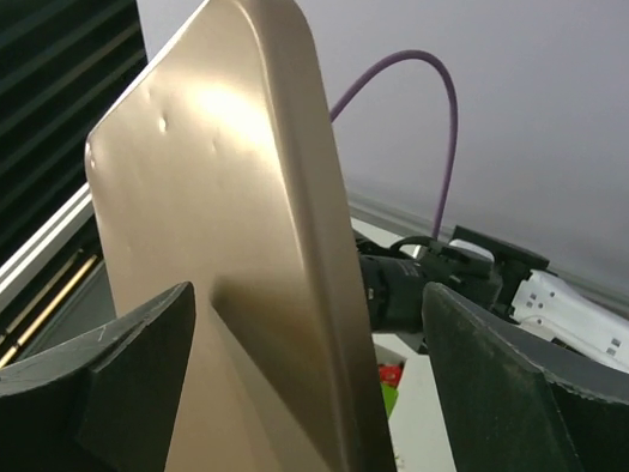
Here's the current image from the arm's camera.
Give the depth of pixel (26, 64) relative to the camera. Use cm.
197.1 cm

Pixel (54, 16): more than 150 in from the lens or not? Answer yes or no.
No

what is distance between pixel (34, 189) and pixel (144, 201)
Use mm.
2455 mm

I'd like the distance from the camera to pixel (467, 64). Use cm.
57.4 cm

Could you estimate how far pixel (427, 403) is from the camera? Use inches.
90.5 in

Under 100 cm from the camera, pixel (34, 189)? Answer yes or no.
No

